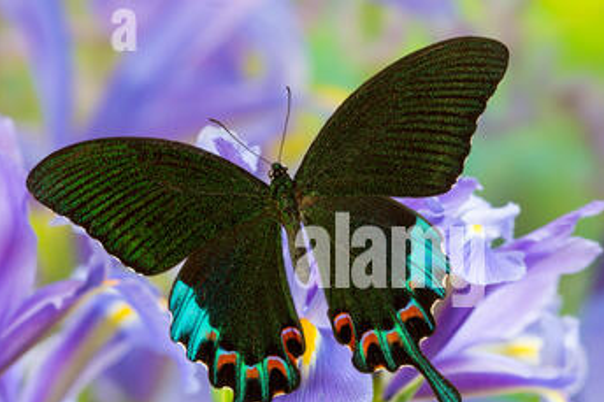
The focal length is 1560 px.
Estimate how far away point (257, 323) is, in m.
0.332
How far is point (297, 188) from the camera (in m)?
0.349
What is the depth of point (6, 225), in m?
0.335
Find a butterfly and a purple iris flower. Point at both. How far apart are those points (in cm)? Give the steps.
Butterfly: pixel (255, 213), depth ≈ 34.6 cm
Purple iris flower: pixel (462, 353), depth ≈ 34.6 cm
Offset in the image plane ≈ 5.5 cm
Depth offset = 34.6 − 34.6 = 0.0 cm
Total distance = √(offset in the image plane² + depth offset²) = √(5.5² + 0.0²) = 5.5 cm
